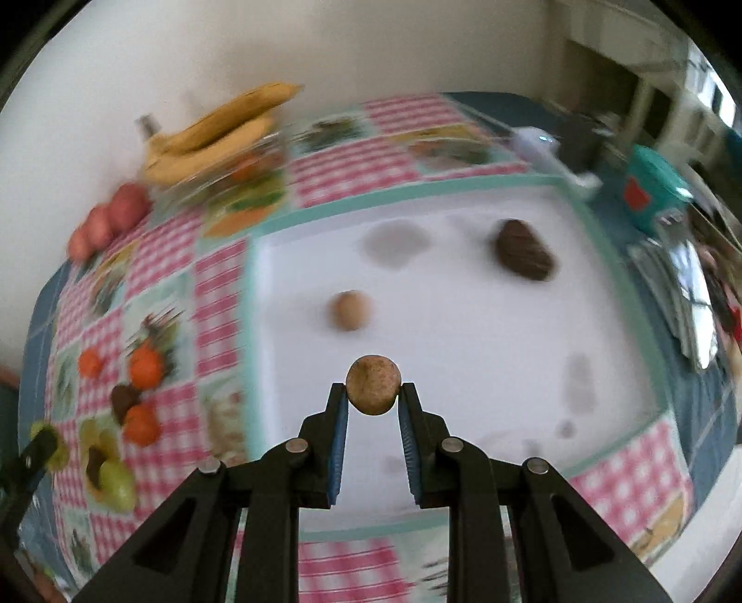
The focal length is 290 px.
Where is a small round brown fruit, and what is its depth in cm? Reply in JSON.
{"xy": [374, 380], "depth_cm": 10.9}
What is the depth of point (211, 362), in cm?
20.5
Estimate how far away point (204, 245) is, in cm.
25.4
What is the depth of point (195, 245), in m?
0.257
